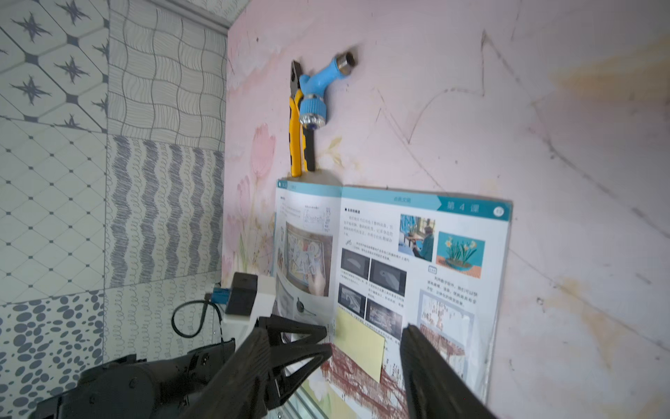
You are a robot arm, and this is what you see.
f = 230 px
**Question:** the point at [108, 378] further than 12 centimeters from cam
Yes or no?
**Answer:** Yes

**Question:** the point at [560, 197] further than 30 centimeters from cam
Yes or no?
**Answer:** No

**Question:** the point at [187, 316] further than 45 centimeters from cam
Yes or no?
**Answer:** Yes

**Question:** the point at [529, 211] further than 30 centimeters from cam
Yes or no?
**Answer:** No

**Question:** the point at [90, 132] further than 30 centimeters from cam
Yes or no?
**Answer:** Yes

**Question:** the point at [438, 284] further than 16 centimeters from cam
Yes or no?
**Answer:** Yes

